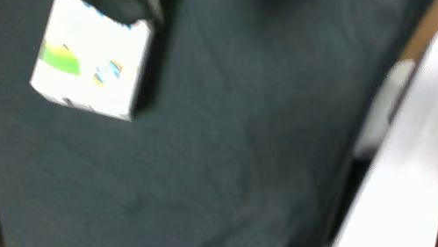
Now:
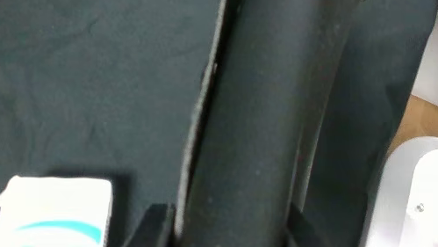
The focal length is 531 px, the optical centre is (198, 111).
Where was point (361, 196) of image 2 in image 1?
[398, 25]
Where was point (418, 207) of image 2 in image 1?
out of view
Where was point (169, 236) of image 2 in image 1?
on the gripper
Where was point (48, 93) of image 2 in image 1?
out of view
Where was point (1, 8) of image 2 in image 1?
out of view
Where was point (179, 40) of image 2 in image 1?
out of view
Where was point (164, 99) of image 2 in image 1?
out of view
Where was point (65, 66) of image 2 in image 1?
out of view
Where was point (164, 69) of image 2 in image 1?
out of view
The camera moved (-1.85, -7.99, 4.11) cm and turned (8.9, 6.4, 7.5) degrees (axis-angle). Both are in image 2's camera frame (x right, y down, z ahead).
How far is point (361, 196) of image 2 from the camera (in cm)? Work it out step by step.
Match in image 1: (398, 25)
Lens distortion: small
Corrected for the turn = (398, 25) rotated by (-8.9, -6.4, -7.5) degrees = (323, 89)
Parallax in y = 89 - 196 = -107 px
Pixels from centre = 89 - 111 = -22 px
Depth = (focal length * move down - pixels from centre * move ahead) / parallax = (531 * (-7.99) - (-22) * 4.11) / (-107) = (-4242.69 - (-90.42)) / (-107) = -4152.27 / (-107) = 38.8 cm
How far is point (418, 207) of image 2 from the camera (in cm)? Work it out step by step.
Match in image 1: out of view, so can't triangulate
Estimated depth ~ 60.0 cm
